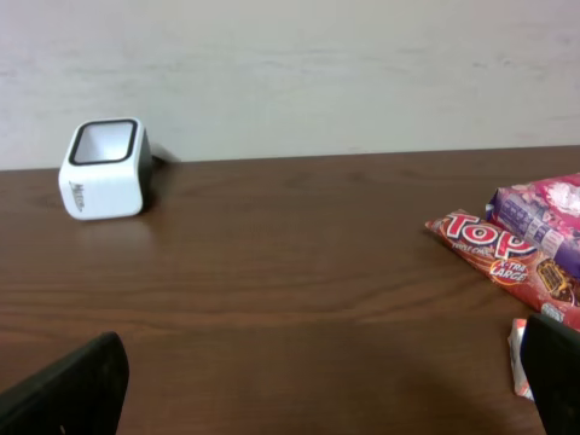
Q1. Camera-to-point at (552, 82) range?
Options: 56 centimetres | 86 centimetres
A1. 56 centimetres

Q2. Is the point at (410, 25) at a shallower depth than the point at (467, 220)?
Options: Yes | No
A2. No

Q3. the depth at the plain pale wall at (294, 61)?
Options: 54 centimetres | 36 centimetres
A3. 54 centimetres

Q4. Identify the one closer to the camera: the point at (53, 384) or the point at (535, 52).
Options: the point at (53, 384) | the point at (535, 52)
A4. the point at (53, 384)

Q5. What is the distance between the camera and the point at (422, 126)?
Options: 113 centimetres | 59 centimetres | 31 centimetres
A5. 59 centimetres

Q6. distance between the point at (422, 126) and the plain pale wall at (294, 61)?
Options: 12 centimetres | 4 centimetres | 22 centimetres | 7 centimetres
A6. 22 centimetres

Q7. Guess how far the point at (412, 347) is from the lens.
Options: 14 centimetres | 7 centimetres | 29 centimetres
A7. 29 centimetres

